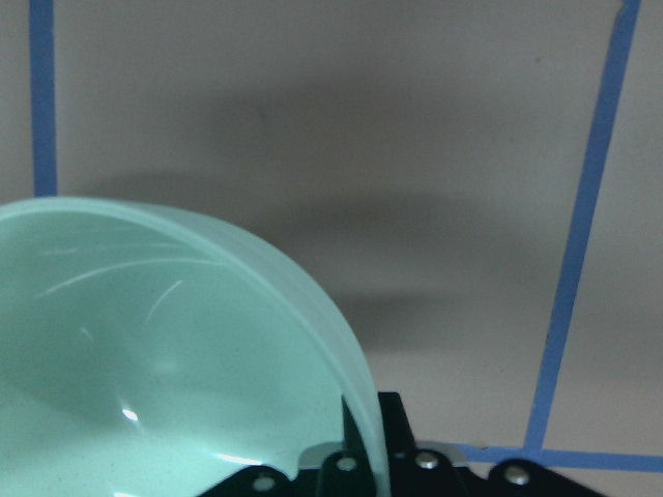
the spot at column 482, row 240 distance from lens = 0.207 metres
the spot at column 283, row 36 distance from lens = 0.183 metres
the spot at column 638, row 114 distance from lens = 0.197 metres
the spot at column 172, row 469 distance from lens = 0.186 metres
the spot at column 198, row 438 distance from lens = 0.190 metres
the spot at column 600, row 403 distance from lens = 0.230 metres
